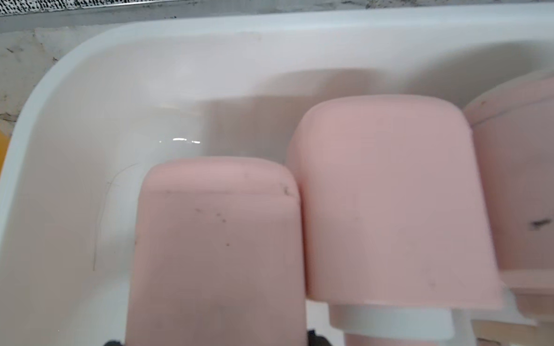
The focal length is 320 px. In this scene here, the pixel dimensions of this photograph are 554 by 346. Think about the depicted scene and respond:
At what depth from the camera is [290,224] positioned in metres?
0.093

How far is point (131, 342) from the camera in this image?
7.8 centimetres

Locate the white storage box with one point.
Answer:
(47, 225)

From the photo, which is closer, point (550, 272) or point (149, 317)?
point (149, 317)

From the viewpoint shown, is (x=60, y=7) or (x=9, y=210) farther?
(x=60, y=7)

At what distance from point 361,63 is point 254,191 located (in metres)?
0.070

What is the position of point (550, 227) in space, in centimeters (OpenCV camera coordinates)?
(7.3, 1.4, 10.4)

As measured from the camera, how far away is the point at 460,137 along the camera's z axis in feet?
0.364

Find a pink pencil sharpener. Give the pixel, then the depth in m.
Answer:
[216,279], 0.085 m

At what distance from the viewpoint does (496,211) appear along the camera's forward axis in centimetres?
10.9

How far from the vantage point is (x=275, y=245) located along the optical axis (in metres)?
0.090

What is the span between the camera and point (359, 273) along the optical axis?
3.74 inches

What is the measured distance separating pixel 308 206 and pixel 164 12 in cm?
19.8

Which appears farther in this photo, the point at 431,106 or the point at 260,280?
the point at 431,106

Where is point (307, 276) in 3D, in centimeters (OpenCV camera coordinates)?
(0.8, 2.8, 9.6)

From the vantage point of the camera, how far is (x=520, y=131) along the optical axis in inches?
4.39

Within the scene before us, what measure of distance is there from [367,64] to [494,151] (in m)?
0.050

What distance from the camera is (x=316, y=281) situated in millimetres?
94

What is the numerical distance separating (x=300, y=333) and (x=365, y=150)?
5.5 centimetres
